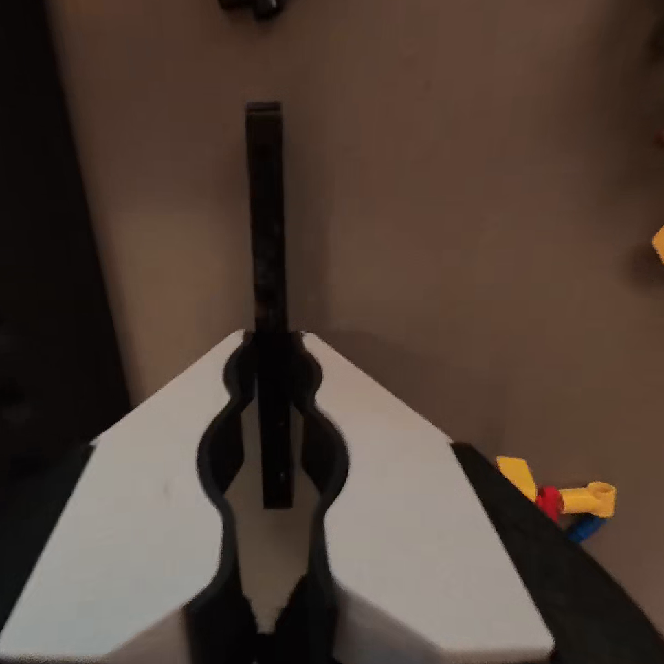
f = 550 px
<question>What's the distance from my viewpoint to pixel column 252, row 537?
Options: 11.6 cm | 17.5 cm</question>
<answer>17.5 cm</answer>
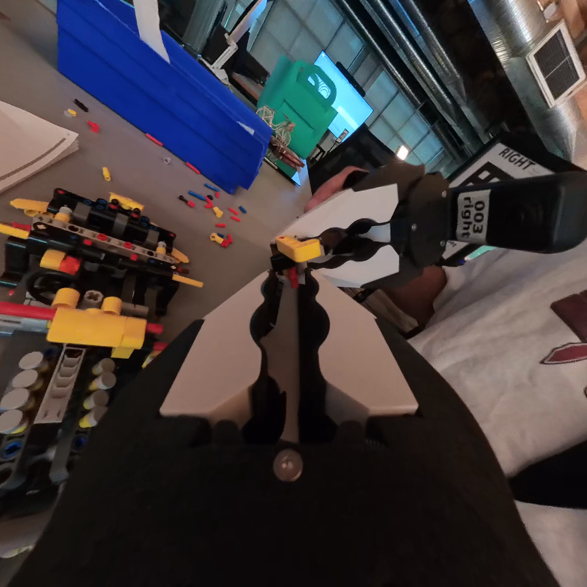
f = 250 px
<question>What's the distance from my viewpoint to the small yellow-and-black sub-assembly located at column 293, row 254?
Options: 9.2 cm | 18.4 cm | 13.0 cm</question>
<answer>13.0 cm</answer>
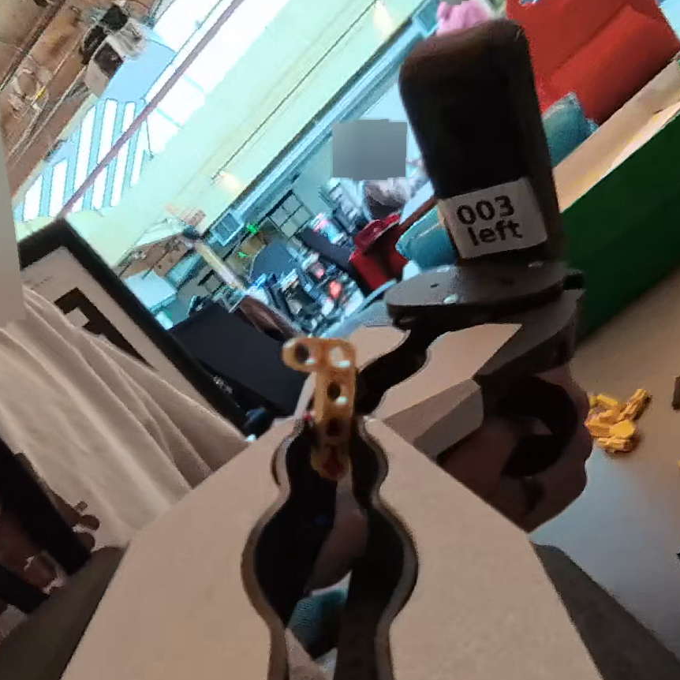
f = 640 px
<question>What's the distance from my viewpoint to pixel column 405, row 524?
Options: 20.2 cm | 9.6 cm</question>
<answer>9.6 cm</answer>
